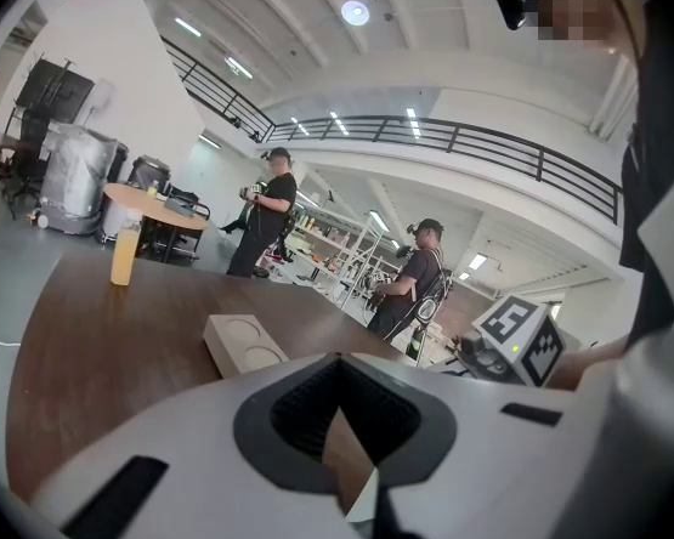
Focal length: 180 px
Depth to the spot at pixel (482,244), please. Answer in a sentence.
=> Seen from the camera, the spot at pixel (482,244) lies at a depth of 10.5 feet.
Depth to the spot at pixel (415,220), please. Answer in a sentence.
=> Seen from the camera, the spot at pixel (415,220) lies at a depth of 13.8 feet.
Depth to the spot at pixel (396,215), please. Answer in a sentence.
=> Seen from the camera, the spot at pixel (396,215) lies at a depth of 14.3 feet.
Depth to the spot at pixel (480,120), please. Answer in a sentence.
=> Seen from the camera, the spot at pixel (480,120) lies at a depth of 6.5 feet.
